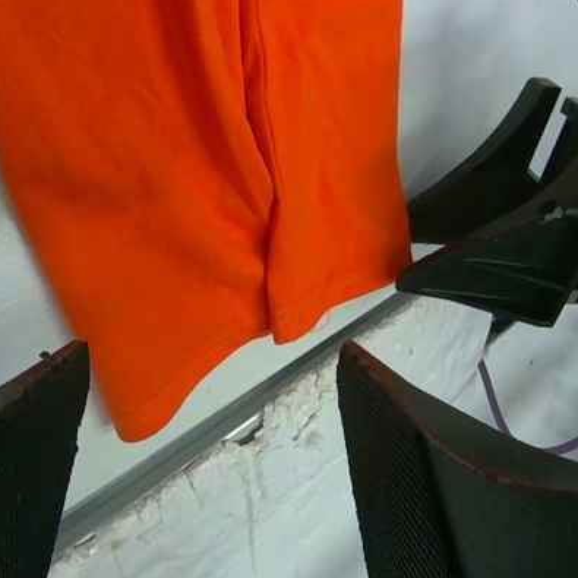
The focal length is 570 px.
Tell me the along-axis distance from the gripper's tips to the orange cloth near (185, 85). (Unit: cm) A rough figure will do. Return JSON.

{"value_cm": 11}

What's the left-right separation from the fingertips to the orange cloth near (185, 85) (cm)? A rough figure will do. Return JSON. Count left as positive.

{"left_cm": 1}

